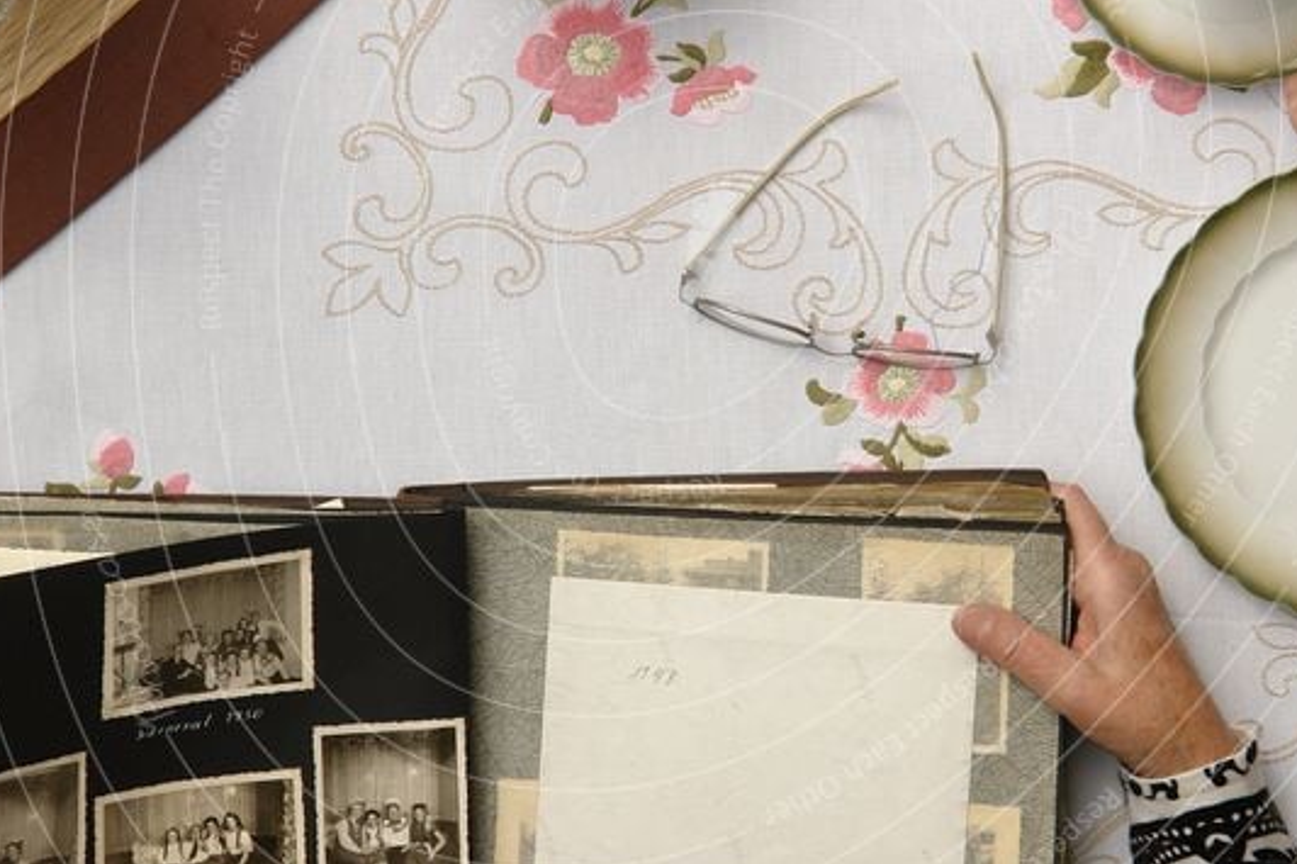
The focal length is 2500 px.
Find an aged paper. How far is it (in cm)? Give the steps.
Position in the image: (753, 748)
Opposite edges: (548, 719), (967, 772)
Apparent span = √((967 - 548)² + (772 - 719)²) = 422 px
Physical span ≈ 17.6 cm
Depth = focal length · physical span / apparent span = 2500 · 17.6 / 422 = 104.3 cm
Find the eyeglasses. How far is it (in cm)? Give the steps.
Position in the image: (855, 337)
Opposite edges: (702, 315), (1003, 212)
Apparent span = √((1003 - 702)² + (315 - 212)²) = 318 px
Physical span ≈ 13.4 cm
Depth = focal length · physical span / apparent span = 2500 · 13.4 / 318 = 105.3 cm
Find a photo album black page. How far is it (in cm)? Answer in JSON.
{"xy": [205, 745], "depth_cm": 103.6}
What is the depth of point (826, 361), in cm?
105.6
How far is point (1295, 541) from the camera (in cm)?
105.0
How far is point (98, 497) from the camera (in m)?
1.051
